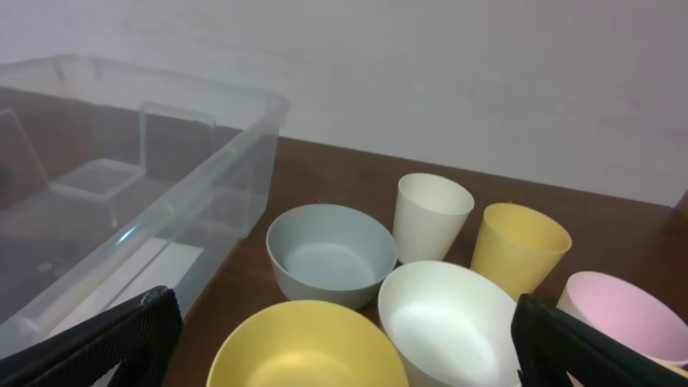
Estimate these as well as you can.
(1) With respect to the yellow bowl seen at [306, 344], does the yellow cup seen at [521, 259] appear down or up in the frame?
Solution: up
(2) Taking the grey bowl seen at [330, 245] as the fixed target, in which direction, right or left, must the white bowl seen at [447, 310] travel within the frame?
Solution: left
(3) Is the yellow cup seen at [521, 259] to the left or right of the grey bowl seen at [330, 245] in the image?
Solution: right
